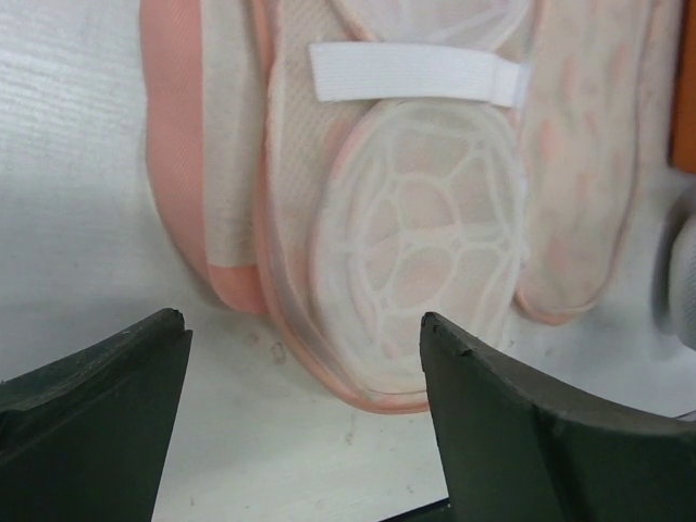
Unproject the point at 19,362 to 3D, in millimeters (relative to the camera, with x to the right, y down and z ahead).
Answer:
(-109, 34, 147)

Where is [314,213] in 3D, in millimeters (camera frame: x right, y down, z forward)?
(-13, -19, 186)

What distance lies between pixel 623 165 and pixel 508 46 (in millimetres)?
188

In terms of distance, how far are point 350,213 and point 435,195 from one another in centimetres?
5.8

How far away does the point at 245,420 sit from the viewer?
0.206m

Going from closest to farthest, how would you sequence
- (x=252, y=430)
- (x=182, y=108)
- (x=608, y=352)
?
(x=182, y=108) < (x=252, y=430) < (x=608, y=352)

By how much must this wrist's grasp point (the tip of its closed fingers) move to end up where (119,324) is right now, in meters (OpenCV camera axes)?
(-0.068, 0.004, 0.017)

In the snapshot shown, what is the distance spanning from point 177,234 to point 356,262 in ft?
0.281

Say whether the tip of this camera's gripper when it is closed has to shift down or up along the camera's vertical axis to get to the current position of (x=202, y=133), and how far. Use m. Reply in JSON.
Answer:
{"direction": "up", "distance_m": 0.067}

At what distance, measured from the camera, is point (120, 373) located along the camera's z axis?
96 millimetres

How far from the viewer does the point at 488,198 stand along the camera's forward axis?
263 millimetres

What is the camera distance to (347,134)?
0.196 metres

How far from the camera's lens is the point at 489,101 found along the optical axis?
0.787ft

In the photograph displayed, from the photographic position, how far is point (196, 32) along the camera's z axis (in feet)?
0.545

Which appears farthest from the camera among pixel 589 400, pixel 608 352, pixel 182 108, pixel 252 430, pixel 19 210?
pixel 608 352

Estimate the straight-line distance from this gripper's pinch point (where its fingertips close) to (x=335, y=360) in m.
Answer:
0.051

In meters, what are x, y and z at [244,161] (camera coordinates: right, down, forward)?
(-0.042, -0.040, 0.186)

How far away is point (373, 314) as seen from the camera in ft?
0.772

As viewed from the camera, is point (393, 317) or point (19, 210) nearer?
point (19, 210)

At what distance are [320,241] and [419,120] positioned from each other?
0.081m

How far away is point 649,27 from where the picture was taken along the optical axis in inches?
15.04

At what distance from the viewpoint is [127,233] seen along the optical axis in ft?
0.532

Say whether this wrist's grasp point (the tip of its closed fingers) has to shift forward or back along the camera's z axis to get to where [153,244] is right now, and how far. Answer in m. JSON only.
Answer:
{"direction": "forward", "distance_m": 0.020}

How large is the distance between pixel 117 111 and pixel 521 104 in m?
0.213

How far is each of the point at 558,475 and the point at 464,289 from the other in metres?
0.207

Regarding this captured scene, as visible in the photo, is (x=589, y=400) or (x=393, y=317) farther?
(x=393, y=317)

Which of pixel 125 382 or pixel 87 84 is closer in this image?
pixel 125 382
